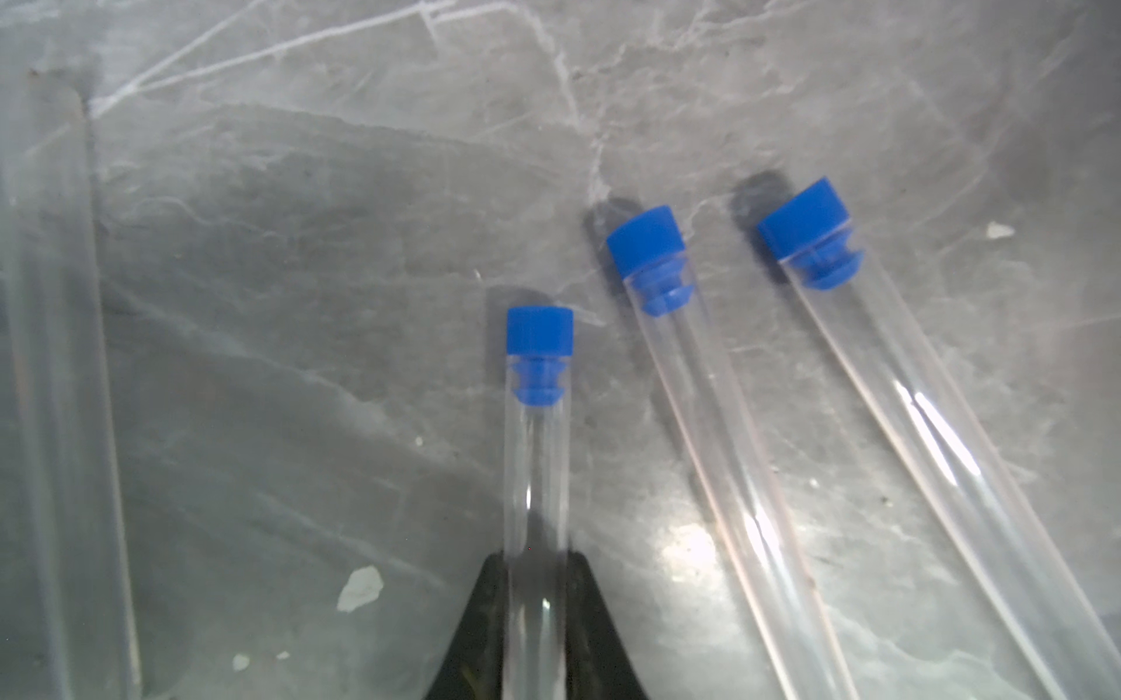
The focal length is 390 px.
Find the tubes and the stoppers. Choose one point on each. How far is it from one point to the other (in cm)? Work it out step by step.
Tubes: at (928, 424), depth ≈ 9.0 cm
Stoppers: at (646, 238), depth ≈ 8.2 cm
Offset in the image plane ≈ 7.8 cm
Depth offset = 9.0 - 8.2 = 0.8 cm
Distance = sqrt(offset in the image plane^2 + depth offset^2) = sqrt(7.8^2 + 0.8^2) = 7.8 cm
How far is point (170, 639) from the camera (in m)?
0.100
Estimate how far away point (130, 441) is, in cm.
10.0
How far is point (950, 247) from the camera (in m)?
0.090
